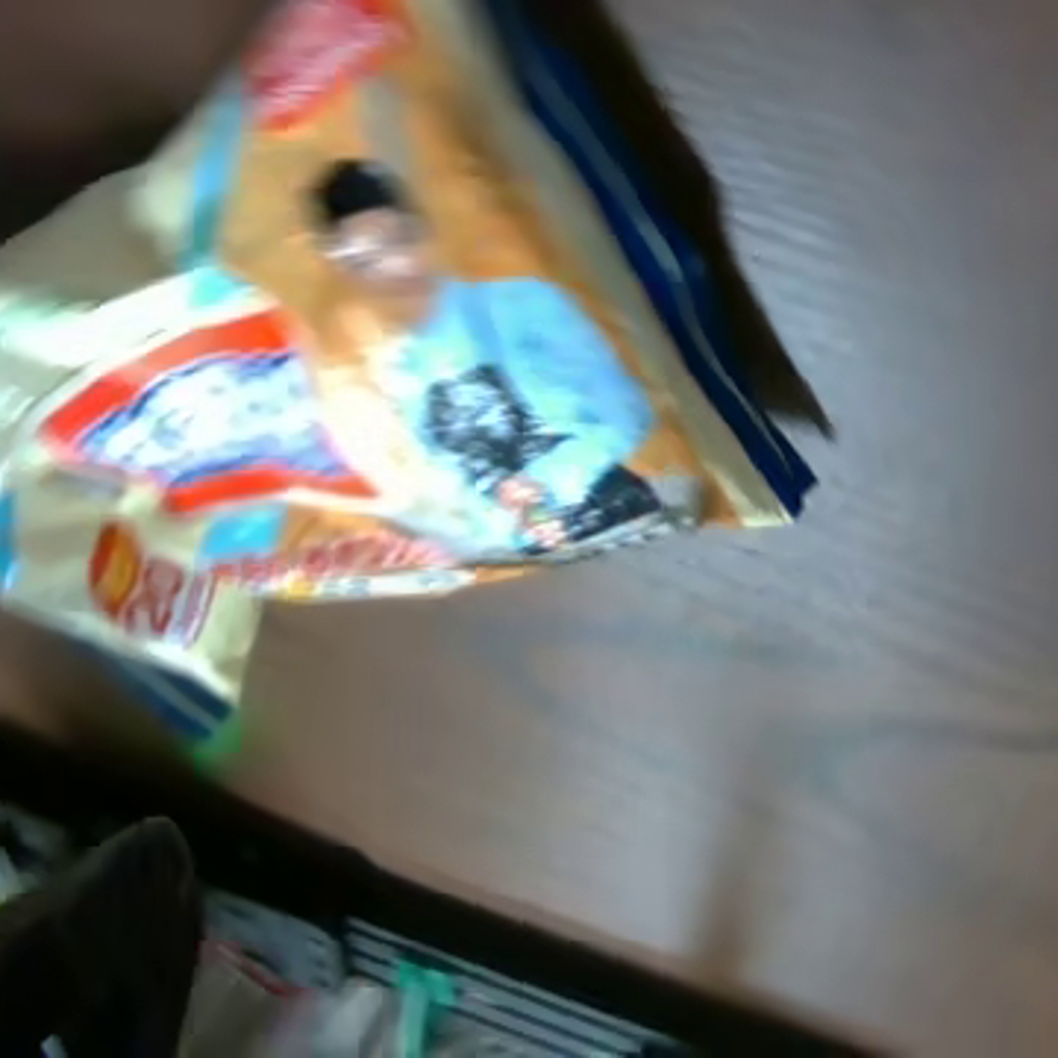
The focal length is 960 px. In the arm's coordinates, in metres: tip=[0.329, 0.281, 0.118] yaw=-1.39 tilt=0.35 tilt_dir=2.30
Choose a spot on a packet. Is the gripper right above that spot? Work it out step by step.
Packet: pixel (327, 377)
Where the gripper would land: (843, 357)
Offset right in the picture ≈ -0.091 m
Offset up in the picture ≈ 0.003 m
Picture right, in the arm's axes = (cos(yaw), sin(yaw)) = (cos(-1.39), sin(-1.39)) = (0.180, -0.984)
Picture up, in the arm's axes = (-sin(yaw), cos(yaw)) = (0.984, 0.180)
Move = offset right · picture right + offset up · picture up = -0.091 · (0.180, -0.984) + 0.003 · (0.984, 0.180) = (-0.013, 0.090) m
New position = tip + move = (0.329, 0.281) + (-0.013, 0.090) = (0.316, 0.371) m
Distance to move = √((-0.013)² + 0.090²) = 0.091 m
Lined up (within 0.02 m)? 0.091 ≥ 0.02, so no
